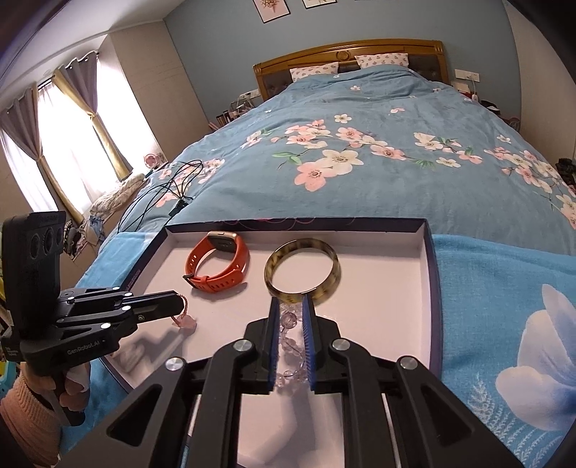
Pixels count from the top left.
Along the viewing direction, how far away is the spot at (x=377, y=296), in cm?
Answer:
15 cm, roughly.
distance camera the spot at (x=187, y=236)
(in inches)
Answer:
Somewhere near 10 in.
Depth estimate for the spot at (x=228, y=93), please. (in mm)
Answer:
It's 2036 mm away.
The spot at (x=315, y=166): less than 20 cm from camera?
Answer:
nope
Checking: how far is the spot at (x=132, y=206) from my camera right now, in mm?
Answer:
Roughly 814 mm.
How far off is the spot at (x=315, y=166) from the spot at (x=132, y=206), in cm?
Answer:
About 87 cm.
